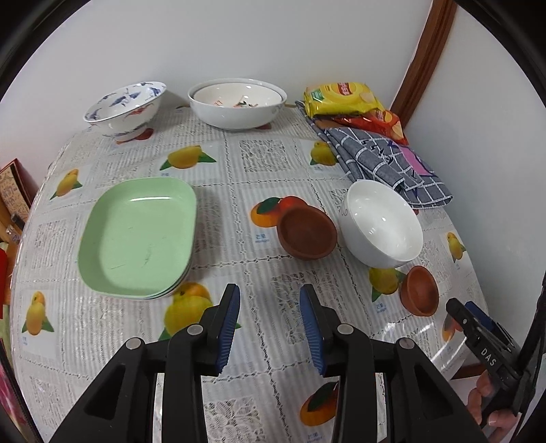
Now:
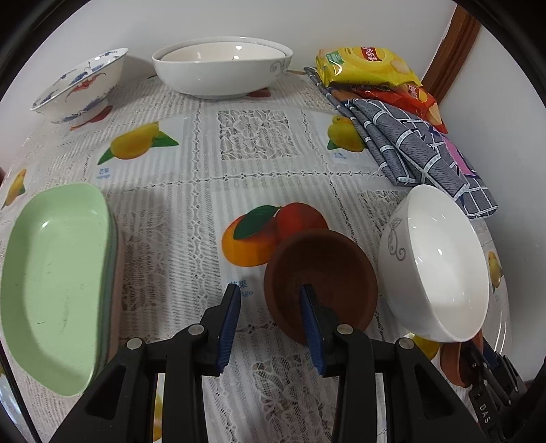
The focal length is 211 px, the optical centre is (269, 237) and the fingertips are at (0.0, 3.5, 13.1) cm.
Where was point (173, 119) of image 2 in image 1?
[210, 145]
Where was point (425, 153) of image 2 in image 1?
[374, 161]
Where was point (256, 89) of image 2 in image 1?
[262, 124]
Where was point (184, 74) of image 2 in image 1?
[212, 112]
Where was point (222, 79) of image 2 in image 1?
[239, 117]
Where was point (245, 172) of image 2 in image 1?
[260, 179]
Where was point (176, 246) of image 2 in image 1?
[224, 216]
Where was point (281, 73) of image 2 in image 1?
[279, 112]
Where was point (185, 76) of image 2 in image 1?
[213, 113]
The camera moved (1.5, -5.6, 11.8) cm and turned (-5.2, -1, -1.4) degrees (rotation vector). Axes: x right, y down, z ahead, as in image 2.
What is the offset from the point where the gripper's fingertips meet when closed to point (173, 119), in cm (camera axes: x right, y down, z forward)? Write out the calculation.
Match in image 1: (210, 145)
Lens distortion: too large to triangulate
Depth by eye ≈ 18.9 cm
Right of the camera ≈ -10.7 cm
Down from the camera ≈ -13.1 cm
Offset = (right, down, depth) − fingertips = (-10.7, -13.1, 18.9) − (0.0, 3.5, 13.1) = (-10.7, -16.6, 5.8) cm
Between the fingers? no
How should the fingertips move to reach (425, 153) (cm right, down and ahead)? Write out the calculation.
Match in image 1: (374, 161)
Lens distortion: too large to triangulate
Depth by eye ≈ 16.0 cm
Right of the camera ≈ 16.2 cm
Down from the camera ≈ -8.7 cm
Offset = (right, down, depth) − fingertips = (16.2, -8.7, 16.0) − (0.0, 3.5, 13.1) = (16.2, -12.2, 2.9) cm
Between the fingers? no
